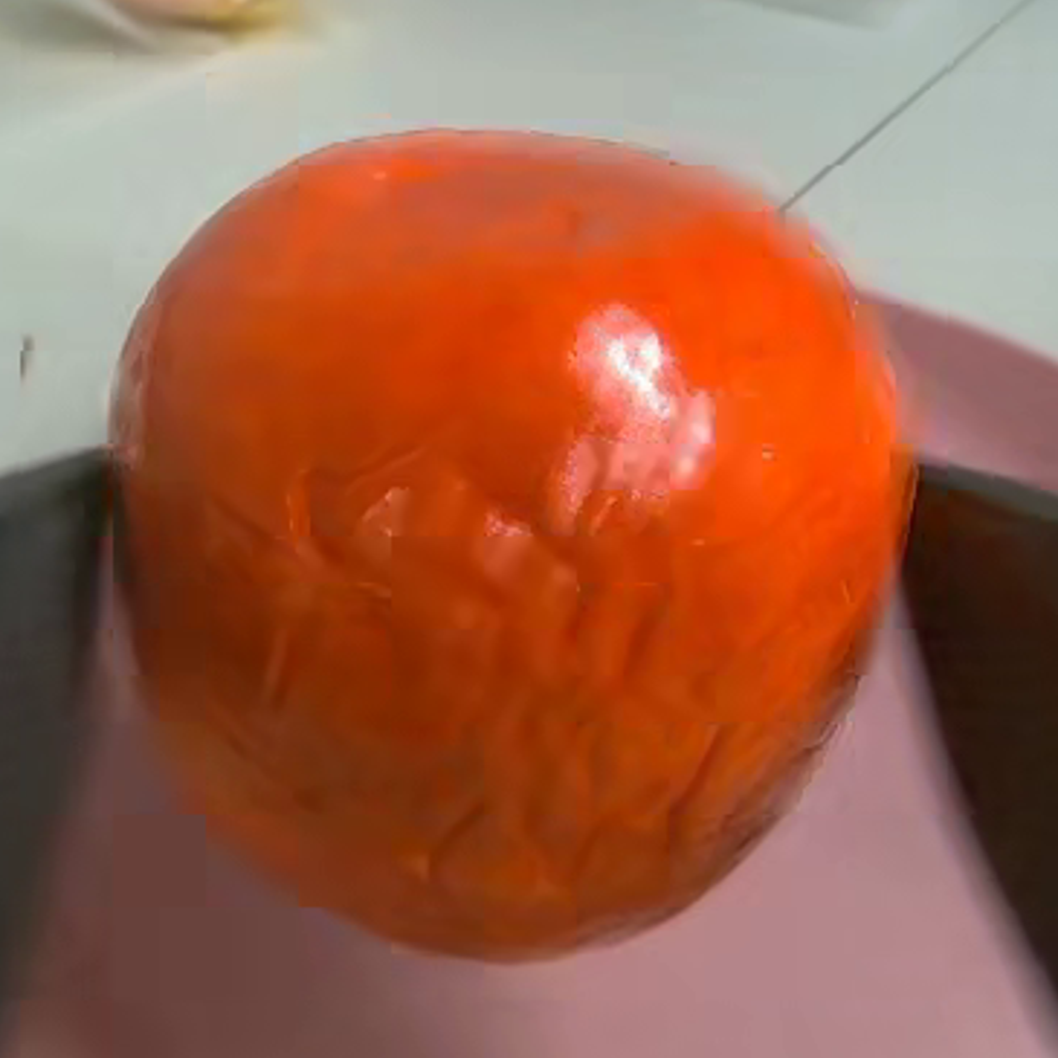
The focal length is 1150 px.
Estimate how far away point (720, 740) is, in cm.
7.8
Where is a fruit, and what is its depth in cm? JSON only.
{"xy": [508, 534], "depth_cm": 7.4}
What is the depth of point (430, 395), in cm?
7.6
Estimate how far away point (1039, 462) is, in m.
0.185
